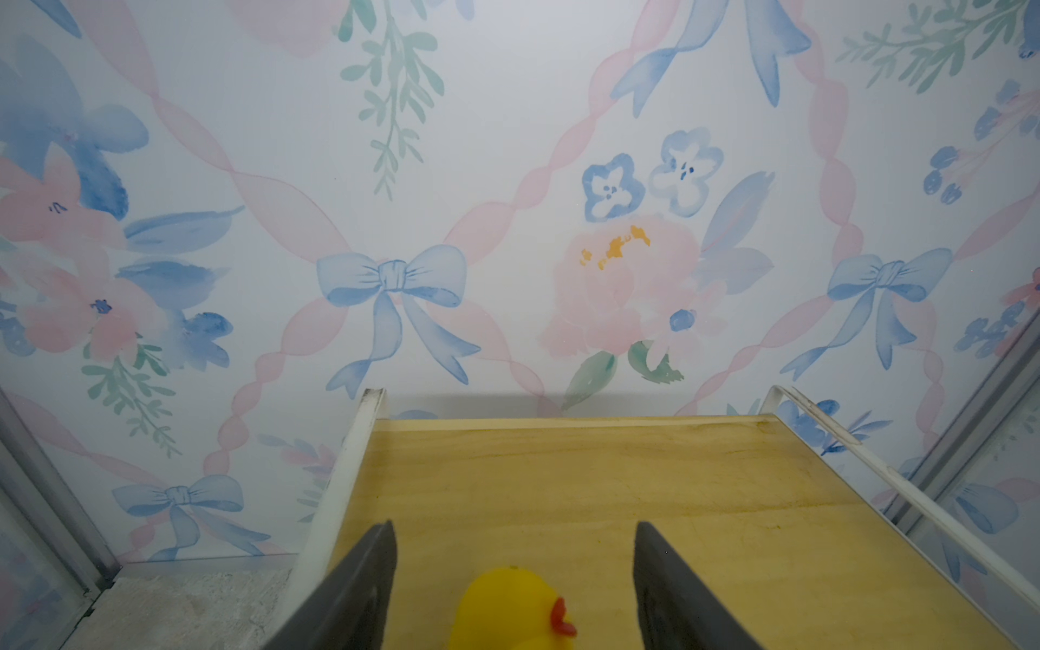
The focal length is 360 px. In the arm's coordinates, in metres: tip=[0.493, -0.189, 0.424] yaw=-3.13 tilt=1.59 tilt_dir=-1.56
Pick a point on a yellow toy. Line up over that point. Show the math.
Yellow toy: pixel (512, 610)
Where the gripper would land: (505, 606)
Offset right in the picture ≈ 0.003 m
Offset up in the picture ≈ -0.001 m
Picture right, in the arm's axes = (cos(yaw), sin(yaw)) = (cos(-3.13), sin(-3.13)) = (-1.000, -0.012)
Picture up, in the arm's axes = (-sin(yaw), cos(yaw)) = (0.012, -1.000)
Move = offset right · picture right + offset up · picture up = 0.003 · (-1.000, -0.012) + (-0.001) · (0.012, -1.000) = (-0.003, 0.001) m
New position = tip + move = (0.493, -0.189) + (-0.003, 0.001) = (0.490, -0.188) m
Length of the move = √((-0.003)² + 0.001²) = 0.003 m
Lined up to begin with (within 0.02 m)? 0.003 < 0.02, so yes
